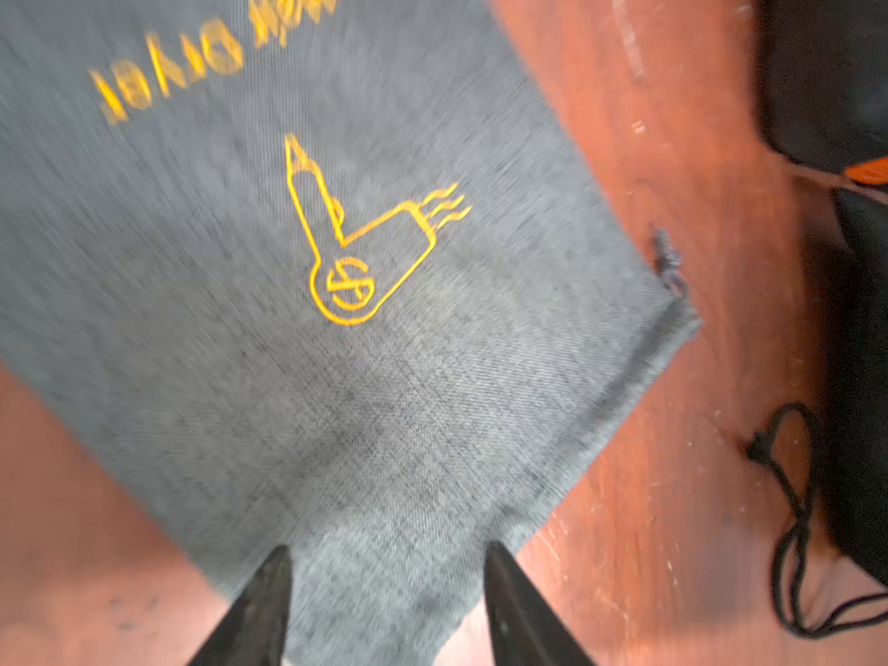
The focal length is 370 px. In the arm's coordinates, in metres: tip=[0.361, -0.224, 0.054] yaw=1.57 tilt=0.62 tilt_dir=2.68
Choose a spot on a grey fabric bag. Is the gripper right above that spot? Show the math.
Grey fabric bag: pixel (350, 362)
Spot straight below the gripper: (358, 505)
Offset right in the picture ≈ -0.003 m
Offset up in the picture ≈ 0.047 m
Picture right, in the arm's axes = (cos(yaw), sin(yaw)) = (cos(1.57), sin(1.57)) = (0.001, 1.000)
Picture up, in the arm's axes = (-sin(yaw), cos(yaw)) = (-1.000, 0.001)
Move = offset right × picture right + offset up × picture up = -0.003 × (0.001, 1.000) + 0.047 × (-1.000, 0.001) = (-0.047, -0.003) m
New position = tip + move = (0.361, -0.224) + (-0.047, -0.003) = (0.314, -0.227) m
Length of the move = √((-0.047)² + (-0.003)²) = 0.047 m
Lined up (within 0.02 m)? 0.047 ≥ 0.02, so no
